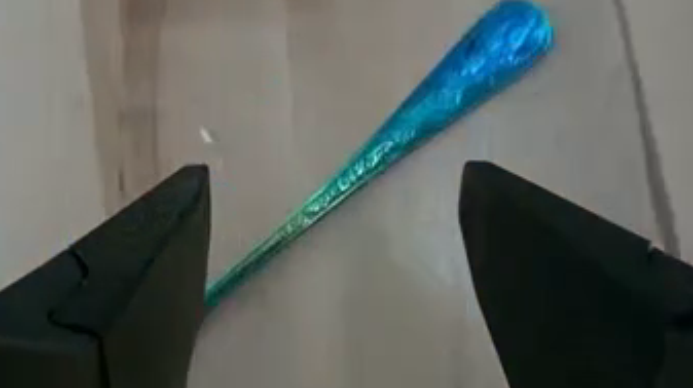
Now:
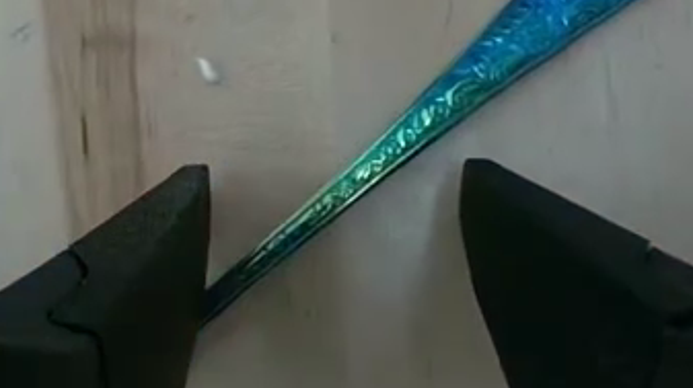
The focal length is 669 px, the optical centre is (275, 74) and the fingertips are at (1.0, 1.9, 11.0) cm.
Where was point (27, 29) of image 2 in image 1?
[81, 107]
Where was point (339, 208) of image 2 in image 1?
[296, 233]
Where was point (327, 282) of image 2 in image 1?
[299, 288]
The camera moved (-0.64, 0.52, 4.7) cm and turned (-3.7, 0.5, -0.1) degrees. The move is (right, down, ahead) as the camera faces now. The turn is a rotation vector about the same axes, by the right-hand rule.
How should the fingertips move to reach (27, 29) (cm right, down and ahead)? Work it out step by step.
Same point in image 1: (81, 107)
Lens distortion: small
Without the rotation = (81, 107) rotated by (3.7, -0.5, 0.1) degrees = (75, 63)
Disparity in x = 75 - 27 = 48 px
Pixels from centre = 75 - 275 = -200 px
Depth = (focal length * move right - pixels from centre * move ahead) / disparity = (669 * (-0.64) - (-200) * 4.7) / 48 = (-428.16 - (-940)) / 48 = 511.84 / 48 = 10.7 cm
Right of the camera = (x - centre x) * depth / focal length = (27 - 275) * 10.7 / 669 = -4.0 cm
Down from the camera = (y - centre y) * depth / focal length = (29 - 74) * 10.7 / 669 = -0.7 cm
From the fingertips = (right, down, depth) - fingertips = (-4.0, -0.7, 10.7) - (1.0, 1.9, 11.0) = (-5.0, -2.6, -0.3) cm
Between the fingers? no
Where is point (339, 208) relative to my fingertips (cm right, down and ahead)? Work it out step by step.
Same point in image 1: (296, 233)
Lens distortion: small
Without the rotation = (296, 233) rotated by (3.7, -0.5, 0.1) degrees = (290, 188)
Disparity in x = 290 - 339 = -49 px
Pixels from centre = 290 - 275 = 15 px
Depth = (focal length * move right - pixels from centre * move ahead) / disparity = (669 * (-0.64) - 15 * 4.7) / (-49) = (-428.16 - 70.5) / (-49) = -498.66 / (-49) = 10.2 cm
Right of the camera = (x - centre x) * depth / focal length = (339 - 275) * 10.2 / 669 = 1.0 cm
Down from the camera = (y - centre y) * depth / focal length = (208 - 74) * 10.2 / 669 = 2.0 cm
From the fingertips = (right, down, depth) - fingertips = (1.0, 2.0, 10.2) - (1.0, 1.9, 11.0) = (0.0, 0.1, -0.8) cm
Between the fingers? yes
